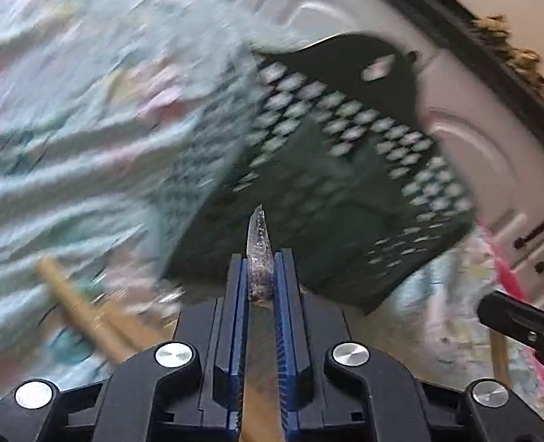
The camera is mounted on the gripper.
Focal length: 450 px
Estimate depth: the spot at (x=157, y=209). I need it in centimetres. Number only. 28.2
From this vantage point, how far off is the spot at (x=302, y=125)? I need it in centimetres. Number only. 26.8
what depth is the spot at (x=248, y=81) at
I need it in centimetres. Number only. 20.1
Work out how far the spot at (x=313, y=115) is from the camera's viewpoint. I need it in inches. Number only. 10.4
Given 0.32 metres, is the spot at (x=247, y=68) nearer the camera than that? Yes
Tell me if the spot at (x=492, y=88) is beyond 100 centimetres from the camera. No
